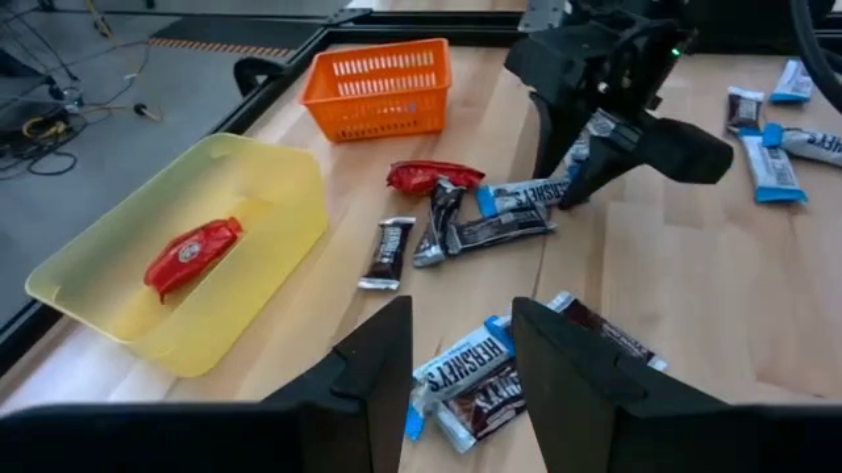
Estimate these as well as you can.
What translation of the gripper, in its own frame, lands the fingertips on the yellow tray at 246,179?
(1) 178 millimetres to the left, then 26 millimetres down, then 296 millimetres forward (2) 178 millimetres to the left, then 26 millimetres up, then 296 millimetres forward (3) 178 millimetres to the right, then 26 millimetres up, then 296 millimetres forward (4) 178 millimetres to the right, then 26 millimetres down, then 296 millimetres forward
1
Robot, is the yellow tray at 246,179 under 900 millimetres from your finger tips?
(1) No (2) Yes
2
